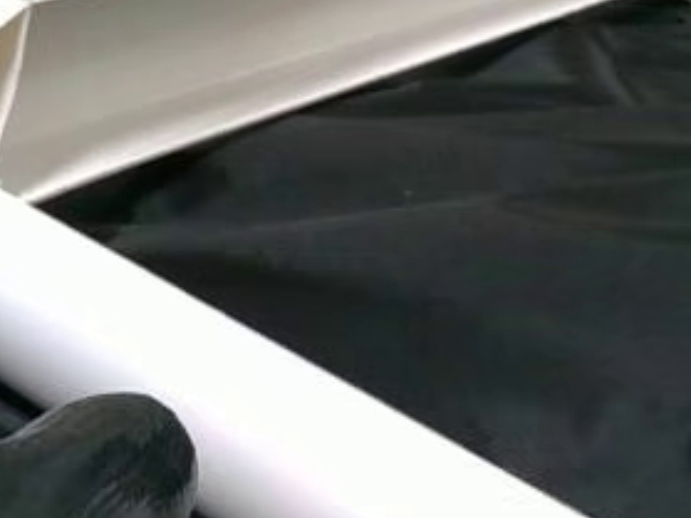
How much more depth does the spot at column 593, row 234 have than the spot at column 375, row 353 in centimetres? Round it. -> 4cm
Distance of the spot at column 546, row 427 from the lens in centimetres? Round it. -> 19cm
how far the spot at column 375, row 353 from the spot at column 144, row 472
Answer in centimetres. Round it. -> 13cm
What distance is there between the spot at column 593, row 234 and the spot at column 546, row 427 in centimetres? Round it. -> 8cm
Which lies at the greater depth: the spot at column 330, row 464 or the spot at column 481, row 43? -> the spot at column 481, row 43
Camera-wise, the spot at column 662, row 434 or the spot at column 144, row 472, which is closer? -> the spot at column 144, row 472
